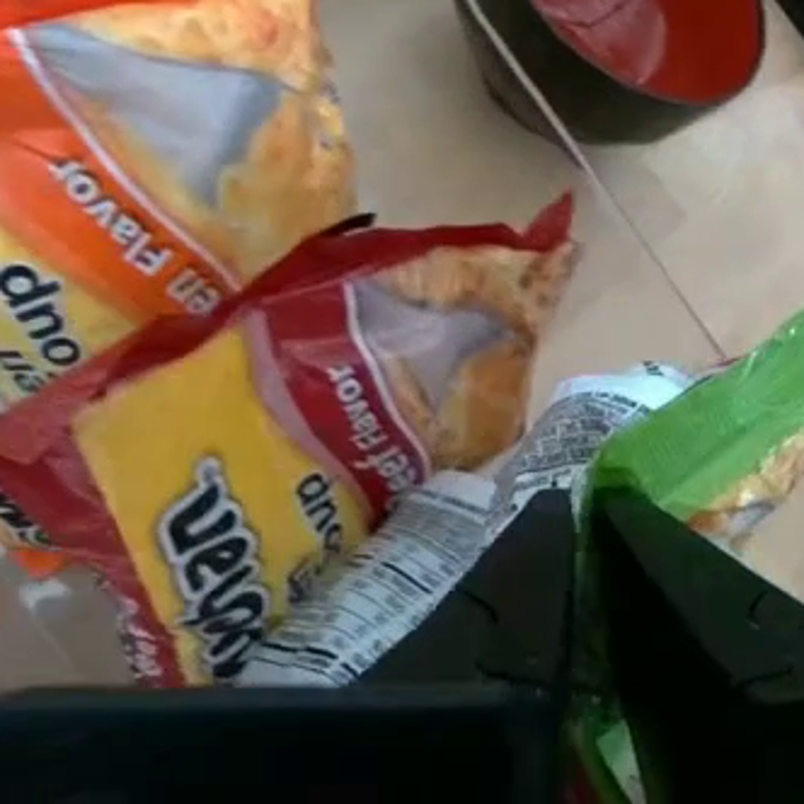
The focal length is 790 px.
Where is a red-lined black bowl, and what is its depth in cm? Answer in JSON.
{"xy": [621, 8], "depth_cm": 28.3}
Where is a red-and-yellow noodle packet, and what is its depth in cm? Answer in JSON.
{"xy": [207, 461], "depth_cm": 12.5}
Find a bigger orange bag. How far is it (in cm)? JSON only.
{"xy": [35, 153], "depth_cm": 12.0}
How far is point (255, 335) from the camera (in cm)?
12.7
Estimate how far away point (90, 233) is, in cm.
12.5
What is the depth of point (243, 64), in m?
0.128
